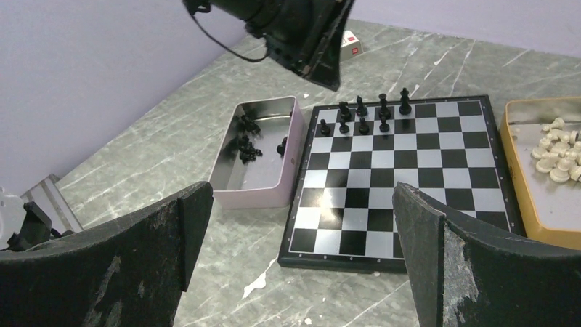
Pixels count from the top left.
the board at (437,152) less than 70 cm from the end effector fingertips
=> yep
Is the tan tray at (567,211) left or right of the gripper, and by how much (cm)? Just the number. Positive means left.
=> -29.9
